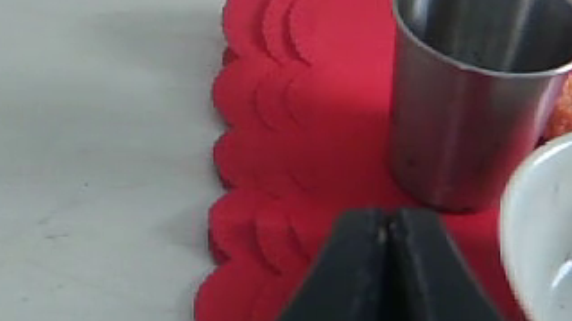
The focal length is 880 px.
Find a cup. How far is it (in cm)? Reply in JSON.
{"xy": [490, 42], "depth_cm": 35.8}
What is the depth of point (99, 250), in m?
0.317
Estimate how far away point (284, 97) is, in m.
0.385
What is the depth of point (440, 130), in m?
0.315
